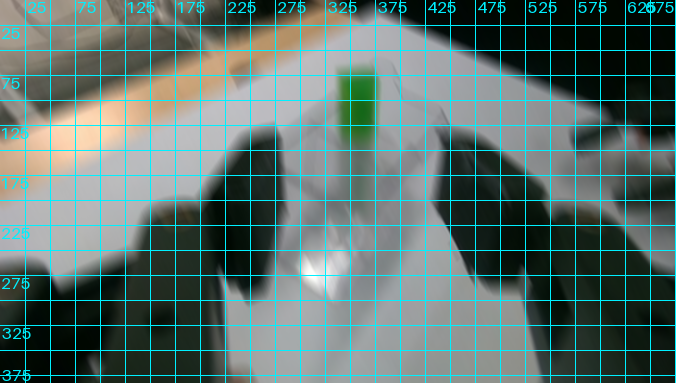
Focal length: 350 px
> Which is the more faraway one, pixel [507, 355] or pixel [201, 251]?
Pixel [507, 355]
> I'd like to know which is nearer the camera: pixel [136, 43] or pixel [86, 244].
Pixel [86, 244]
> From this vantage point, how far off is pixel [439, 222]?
About 11.6 in
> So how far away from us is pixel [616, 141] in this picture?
About 16.1 in
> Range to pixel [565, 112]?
About 17.0 in
